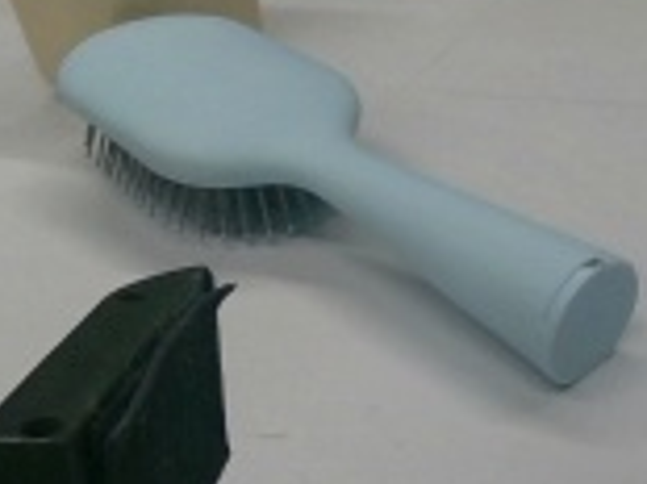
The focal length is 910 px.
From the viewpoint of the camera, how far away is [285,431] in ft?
0.673

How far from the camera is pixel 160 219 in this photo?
0.302 metres

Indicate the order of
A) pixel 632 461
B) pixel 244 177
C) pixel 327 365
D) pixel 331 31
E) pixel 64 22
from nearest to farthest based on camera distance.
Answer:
pixel 632 461 < pixel 327 365 < pixel 244 177 < pixel 64 22 < pixel 331 31

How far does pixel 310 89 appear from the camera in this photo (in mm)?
279

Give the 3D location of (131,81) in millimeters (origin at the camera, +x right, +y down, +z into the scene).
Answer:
(-58, -49, 294)

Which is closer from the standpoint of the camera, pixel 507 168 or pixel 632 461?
pixel 632 461

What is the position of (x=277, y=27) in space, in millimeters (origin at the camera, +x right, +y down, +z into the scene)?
(-20, -103, 453)

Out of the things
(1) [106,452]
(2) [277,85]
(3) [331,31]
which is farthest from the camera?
(3) [331,31]

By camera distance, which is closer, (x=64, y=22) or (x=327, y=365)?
(x=327, y=365)

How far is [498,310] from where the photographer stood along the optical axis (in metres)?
0.202

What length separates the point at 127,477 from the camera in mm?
76

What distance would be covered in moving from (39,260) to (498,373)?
0.155m

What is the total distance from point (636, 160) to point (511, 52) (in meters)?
0.112

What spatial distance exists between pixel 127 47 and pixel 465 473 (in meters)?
0.192

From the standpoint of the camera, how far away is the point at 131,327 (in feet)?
0.289

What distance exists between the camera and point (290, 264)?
265 mm

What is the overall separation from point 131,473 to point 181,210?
0.231m

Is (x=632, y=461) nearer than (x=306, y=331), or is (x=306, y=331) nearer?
(x=632, y=461)

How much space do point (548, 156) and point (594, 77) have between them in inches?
2.63

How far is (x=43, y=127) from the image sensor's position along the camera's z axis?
1.271ft

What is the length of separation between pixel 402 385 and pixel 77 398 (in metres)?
0.143

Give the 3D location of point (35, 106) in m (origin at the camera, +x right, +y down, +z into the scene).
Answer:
(-0.121, -0.057, 0.411)

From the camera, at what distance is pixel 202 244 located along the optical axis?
28.4cm
